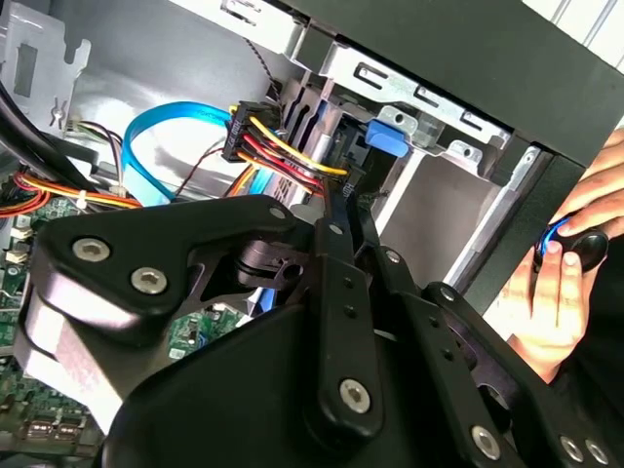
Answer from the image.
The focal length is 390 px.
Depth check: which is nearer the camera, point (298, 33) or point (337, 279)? point (337, 279)
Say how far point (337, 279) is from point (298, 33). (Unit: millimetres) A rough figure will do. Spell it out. eighty-one millimetres
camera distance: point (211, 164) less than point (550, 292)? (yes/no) yes
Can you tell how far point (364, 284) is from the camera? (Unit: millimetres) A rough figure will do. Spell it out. ninety-six millimetres
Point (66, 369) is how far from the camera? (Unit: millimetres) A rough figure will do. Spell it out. seventy-one millimetres
